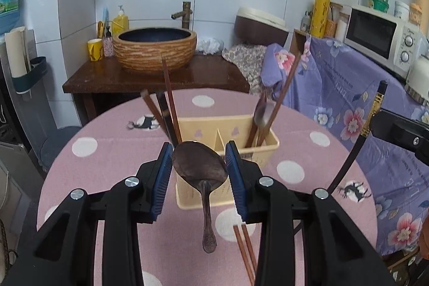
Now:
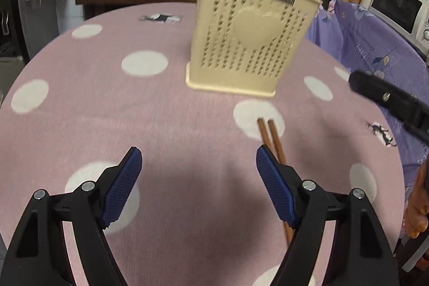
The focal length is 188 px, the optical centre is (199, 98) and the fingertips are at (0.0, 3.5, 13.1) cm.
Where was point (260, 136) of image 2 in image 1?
[236, 238]
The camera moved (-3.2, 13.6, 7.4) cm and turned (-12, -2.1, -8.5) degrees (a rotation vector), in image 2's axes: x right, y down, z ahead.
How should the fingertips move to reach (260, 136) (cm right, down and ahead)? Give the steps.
Match in image 1: (236, 238)
Lens distortion: too large to triangulate
Depth by eye ~ 20.6 cm
Right of the camera ~ 7.1 cm
Down from the camera ~ 4.4 cm
Offset = (right, down, depth) - fingertips = (7.1, 4.4, 20.6) - (0.0, 3.5, 13.1) = (7.1, 0.9, 7.5) cm
Would closing now pinch that exact spot? no
